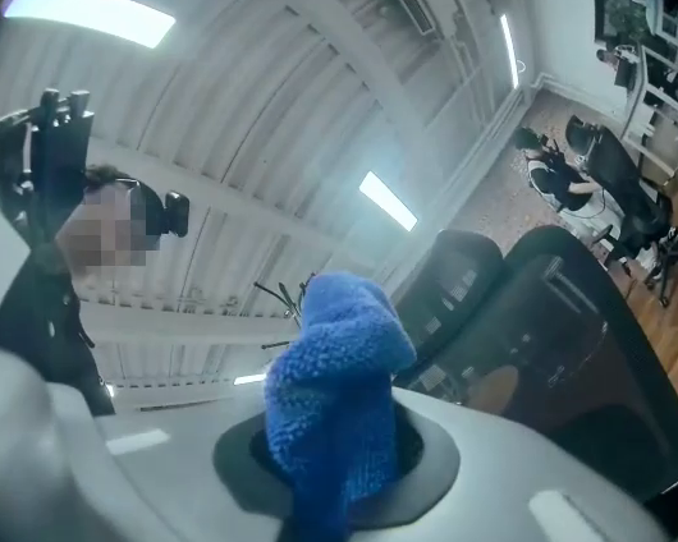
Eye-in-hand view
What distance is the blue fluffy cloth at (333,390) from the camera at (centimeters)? About 6 centimeters.
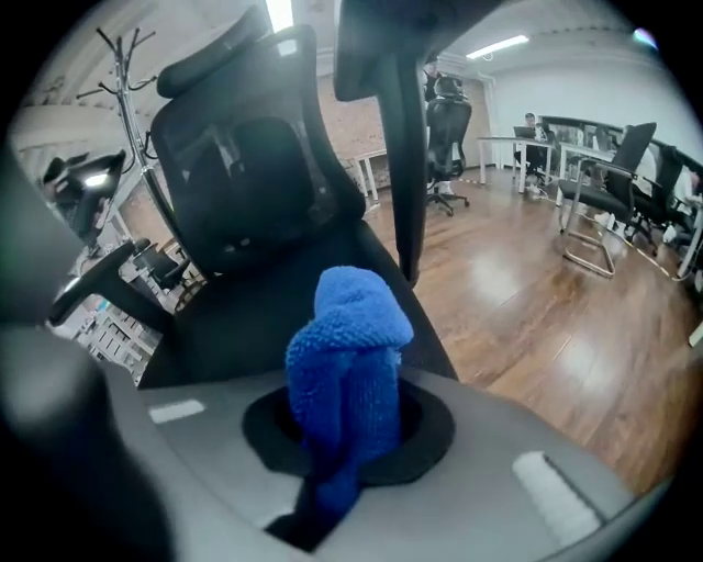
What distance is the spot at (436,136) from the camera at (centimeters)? About 105 centimeters.
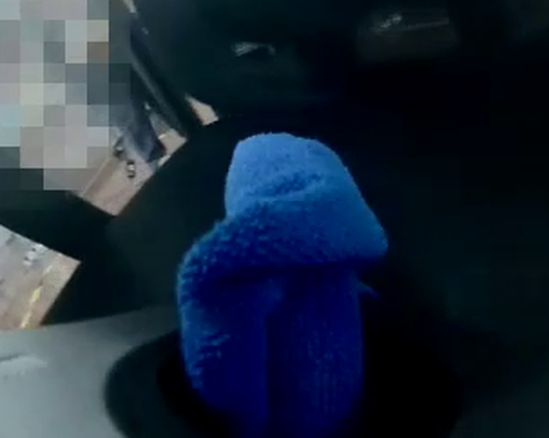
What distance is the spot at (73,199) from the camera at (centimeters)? About 24 centimeters.
